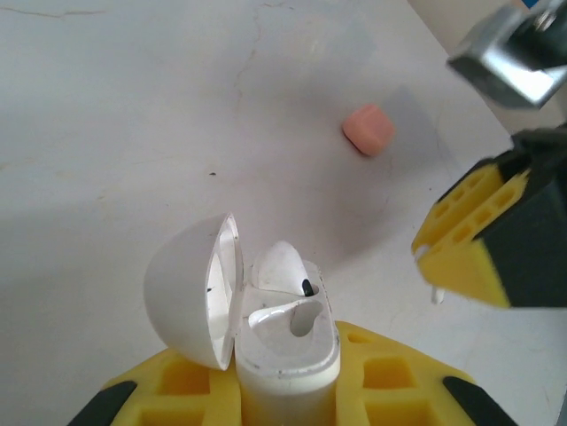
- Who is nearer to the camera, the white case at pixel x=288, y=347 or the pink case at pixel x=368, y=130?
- The white case sits closer.
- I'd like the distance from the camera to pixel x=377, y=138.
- The camera is 31.7 cm from pixel x=377, y=138.
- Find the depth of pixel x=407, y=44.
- Roughly 55.8 cm from the viewpoint.
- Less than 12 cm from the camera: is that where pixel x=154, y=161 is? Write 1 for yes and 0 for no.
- 0
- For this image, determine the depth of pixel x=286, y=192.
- I'd estimate 24.9 cm.
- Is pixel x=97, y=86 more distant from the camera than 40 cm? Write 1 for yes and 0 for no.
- 0
